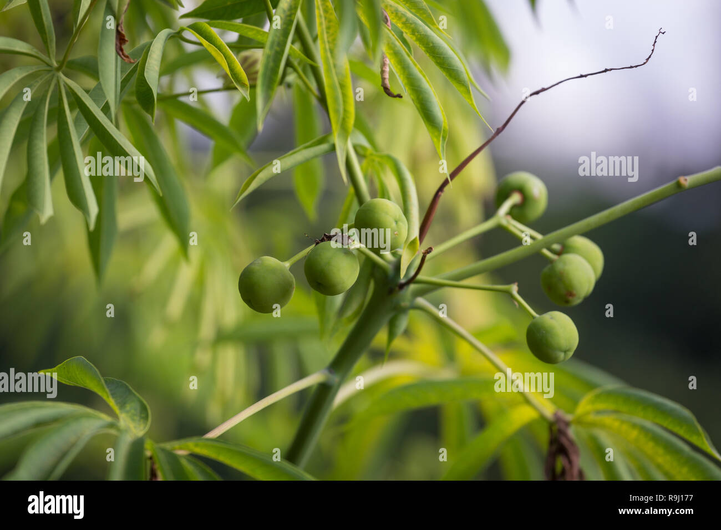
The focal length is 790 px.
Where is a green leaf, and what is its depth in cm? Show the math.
Location: (242, 459)
Edges: (165, 443), (312, 479)
Size in pixels = sqrt((312 - 165)^2 + (479 - 443)^2) = 151 px
True size: about 5.8 cm
Depth = focal length * true size / size in pixels = 790 * 5.8 / 151 = 30.3 cm
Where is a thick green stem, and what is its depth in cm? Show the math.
Location: (341, 369)
Edges: (291, 460), (389, 283)
Size in pixels = sqrt((389 - 291)^2 + (460 - 283)^2) = 202 px
True size: about 9.1 cm
Depth = focal length * true size / size in pixels = 790 * 9.1 / 202 = 35.6 cm
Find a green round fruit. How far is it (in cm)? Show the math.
Location: (266, 284)
Edges: (240, 294), (292, 275)
Size in pixels = sqrt((292 - 240)^2 + (294 - 275)^2) = 55 px
True size: about 2.1 cm
Depth = focal length * true size / size in pixels = 790 * 2.1 / 55 = 30.2 cm
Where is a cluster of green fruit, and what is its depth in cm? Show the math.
Location: (557, 274)
Edges: (532, 174), (571, 355)
Size in pixels = sqrt((571 - 532)^2 + (355 - 174)^2) = 185 px
True size: about 7.7 cm
Depth = focal length * true size / size in pixels = 790 * 7.7 / 185 = 32.9 cm
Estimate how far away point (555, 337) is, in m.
0.32
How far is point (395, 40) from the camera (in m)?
0.30
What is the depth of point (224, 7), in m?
0.31
